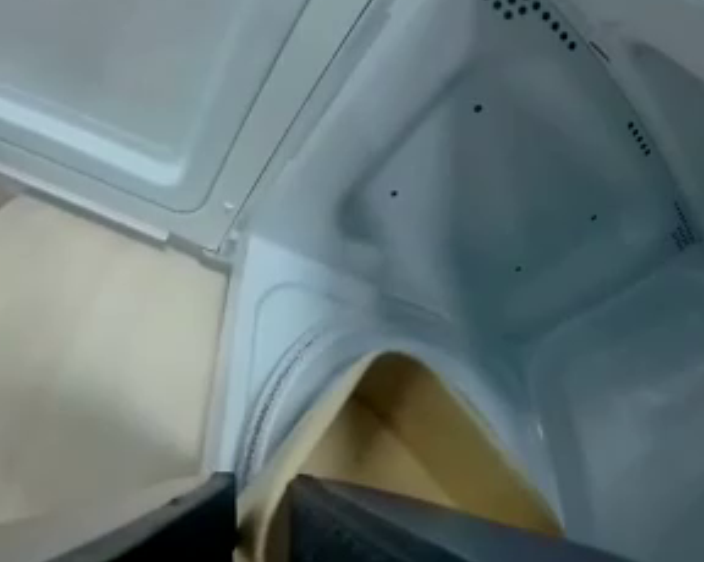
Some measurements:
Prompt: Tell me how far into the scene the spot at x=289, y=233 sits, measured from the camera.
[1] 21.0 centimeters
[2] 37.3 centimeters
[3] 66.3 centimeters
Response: [1]

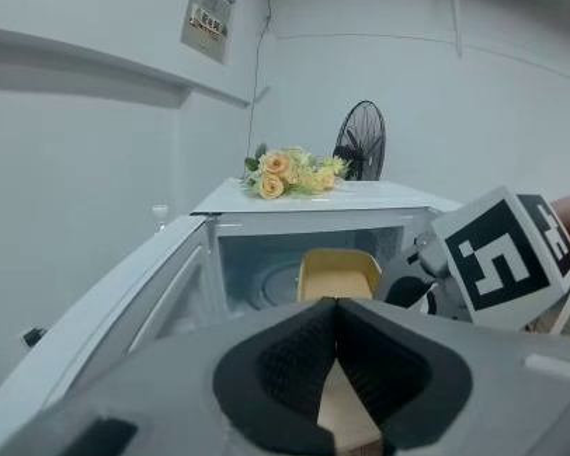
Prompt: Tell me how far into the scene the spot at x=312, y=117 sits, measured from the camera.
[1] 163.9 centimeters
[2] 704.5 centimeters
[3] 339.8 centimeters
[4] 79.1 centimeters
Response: [1]

